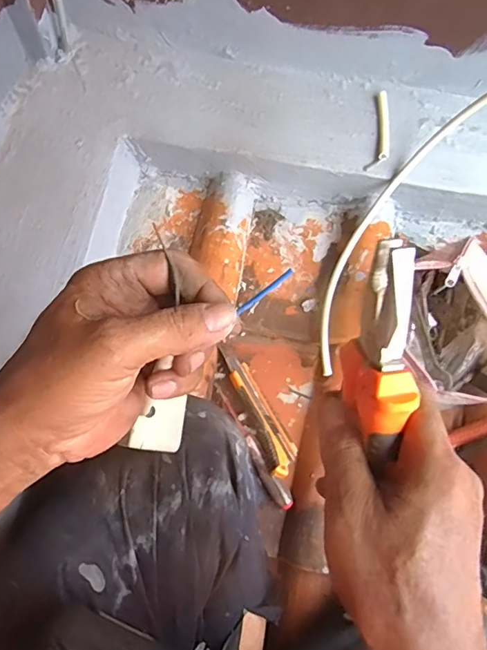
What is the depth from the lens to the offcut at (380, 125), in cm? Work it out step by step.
Opposite edges: (381, 91), (370, 169)
Physical span parallel to the image plane ≈ 9.5 cm
Apparent span = √((381 - 370)² + (169 - 91)²) = 79 px
Focal length ≈ 490 px
Distance from the camera = focal length × physical span / apparent span = 490 × 9.5 / 79 = 58.9 cm
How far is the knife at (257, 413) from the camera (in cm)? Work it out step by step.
Opposite edges: (223, 347), (285, 479)
Physical span parallel to the image plane ≈ 17.3 cm
Apparent span = √((285 - 223)² + (479 - 347)²) = 146 px
Distance from the camera = focal length × physical span / apparent span = 490 × 17.3 / 146 = 58.1 cm
